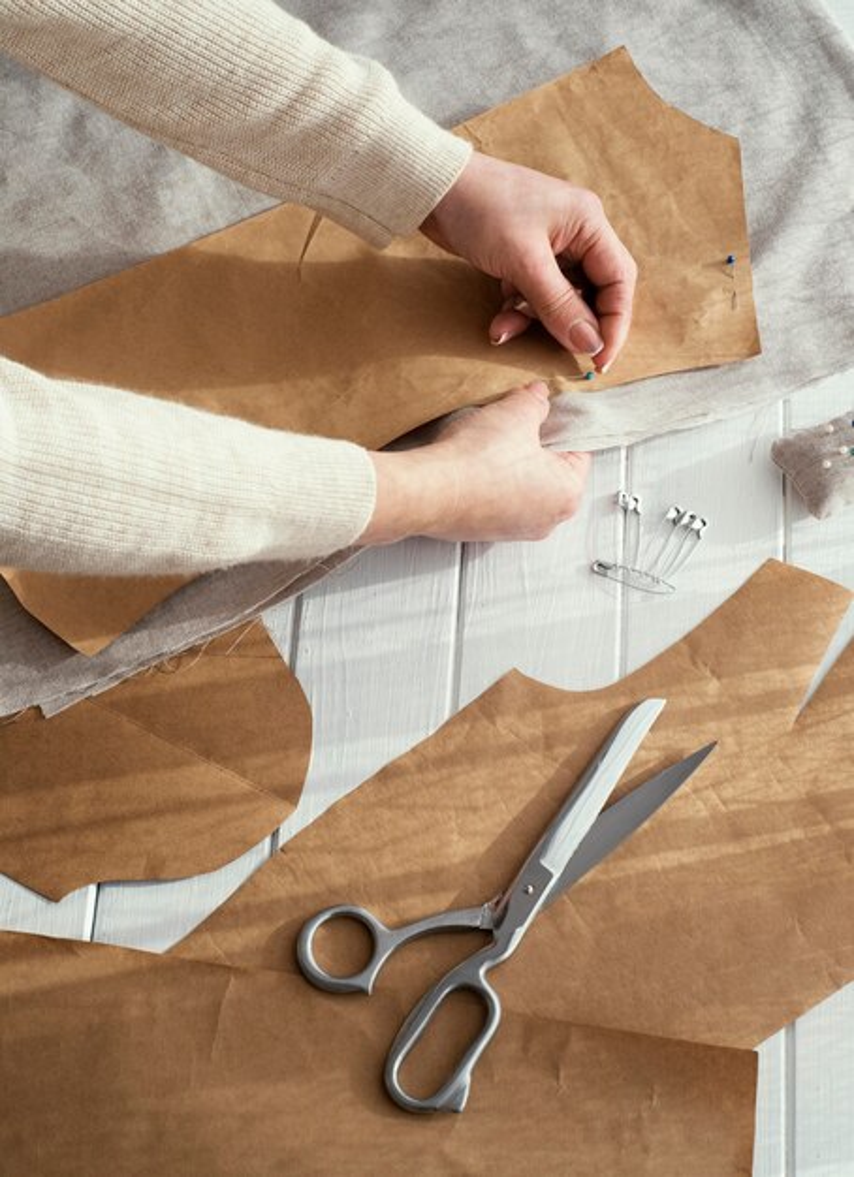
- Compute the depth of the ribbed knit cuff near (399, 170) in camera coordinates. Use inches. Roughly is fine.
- Around 45 in.
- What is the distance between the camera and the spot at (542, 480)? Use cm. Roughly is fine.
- Around 117 cm.
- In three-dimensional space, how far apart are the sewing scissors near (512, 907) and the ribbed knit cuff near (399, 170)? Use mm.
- Around 388 mm.
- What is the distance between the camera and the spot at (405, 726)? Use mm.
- Around 1170 mm.
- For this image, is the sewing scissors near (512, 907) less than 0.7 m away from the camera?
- No.
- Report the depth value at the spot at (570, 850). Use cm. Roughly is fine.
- Around 111 cm.
